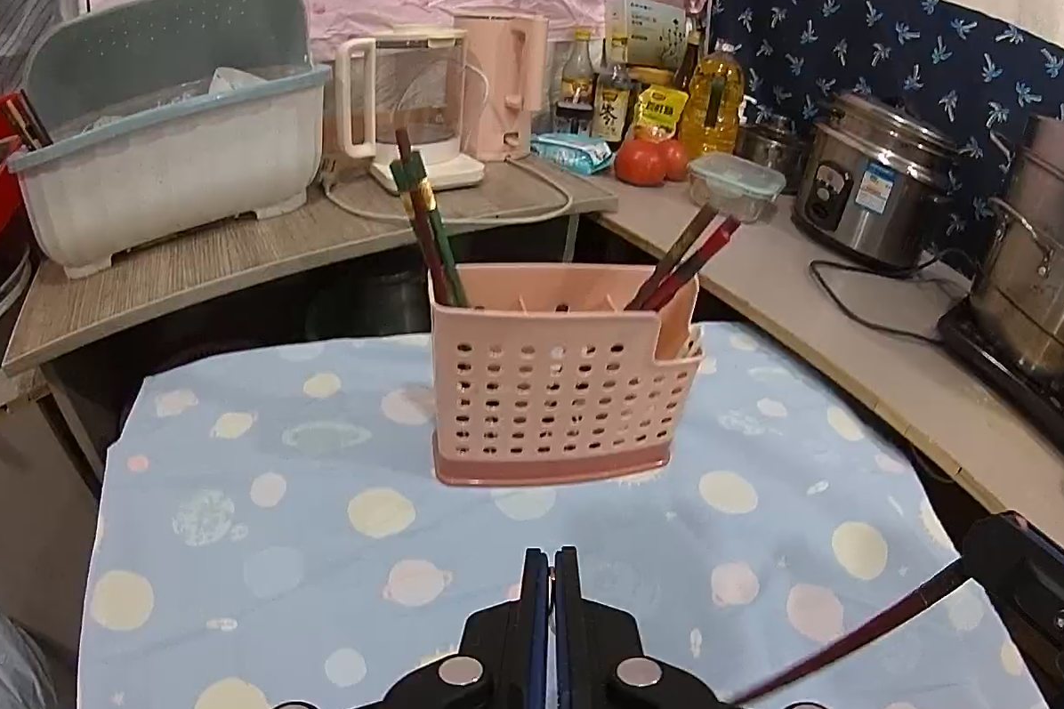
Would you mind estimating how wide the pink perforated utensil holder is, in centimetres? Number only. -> 17.8
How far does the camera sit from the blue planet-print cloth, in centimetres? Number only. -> 32.9
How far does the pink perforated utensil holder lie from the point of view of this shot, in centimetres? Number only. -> 35.0
